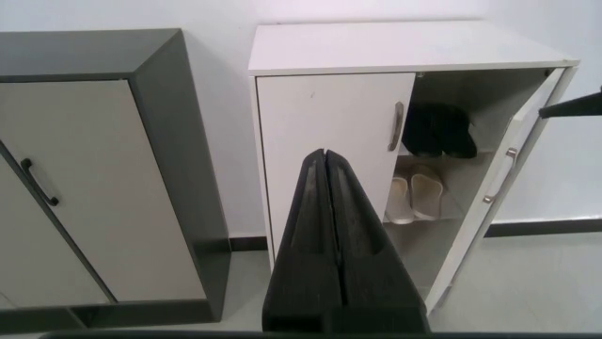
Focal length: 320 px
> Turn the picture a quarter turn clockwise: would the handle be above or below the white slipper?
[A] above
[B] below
[A] above
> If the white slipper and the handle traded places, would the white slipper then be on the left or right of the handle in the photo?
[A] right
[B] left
[B] left
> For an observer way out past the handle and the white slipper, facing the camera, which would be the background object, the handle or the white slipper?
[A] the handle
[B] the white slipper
[A] the handle
